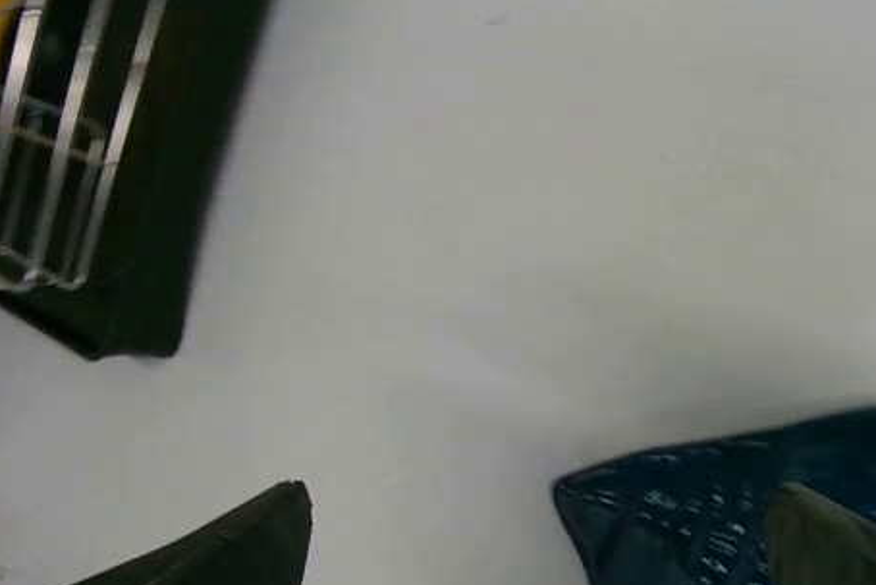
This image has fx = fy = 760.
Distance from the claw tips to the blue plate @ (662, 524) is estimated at 12 centimeters.
